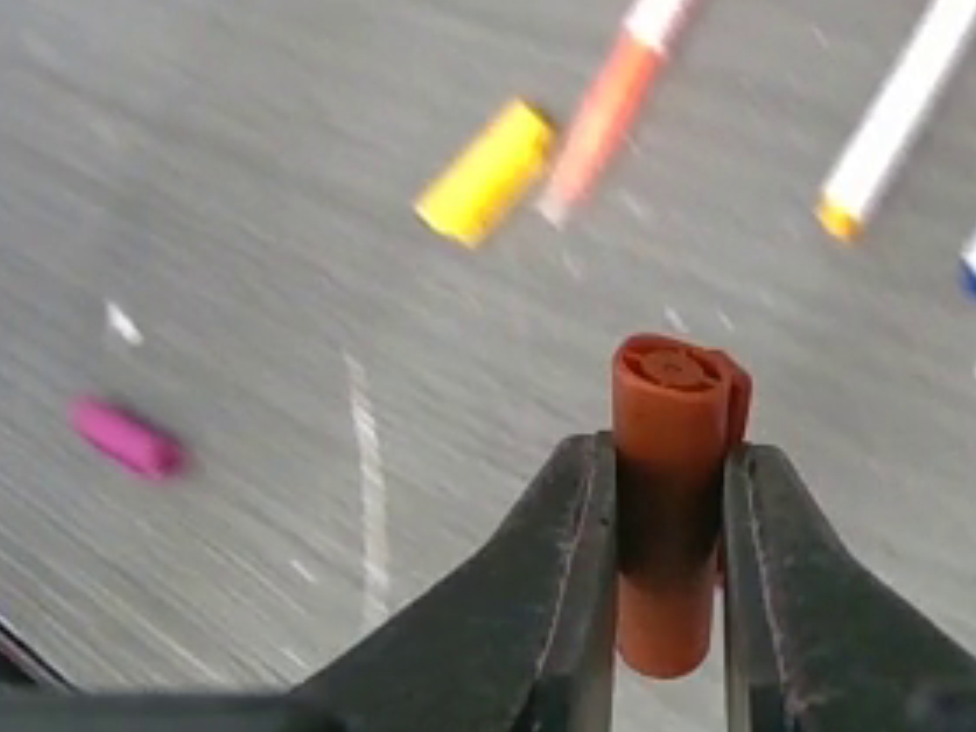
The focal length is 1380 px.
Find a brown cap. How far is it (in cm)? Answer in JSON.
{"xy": [673, 404], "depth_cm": 13.7}
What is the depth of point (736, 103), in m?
0.347
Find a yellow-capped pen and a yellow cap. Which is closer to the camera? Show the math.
Yellow-capped pen: at (939, 29), depth ≈ 31.8 cm
Yellow cap: at (484, 169), depth ≈ 36.6 cm
Compare the depths: 31.8 < 36.6
Answer: yellow-capped pen
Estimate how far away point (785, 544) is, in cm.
11.0
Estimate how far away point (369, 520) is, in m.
0.370
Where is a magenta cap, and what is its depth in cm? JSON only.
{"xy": [127, 436], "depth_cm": 40.5}
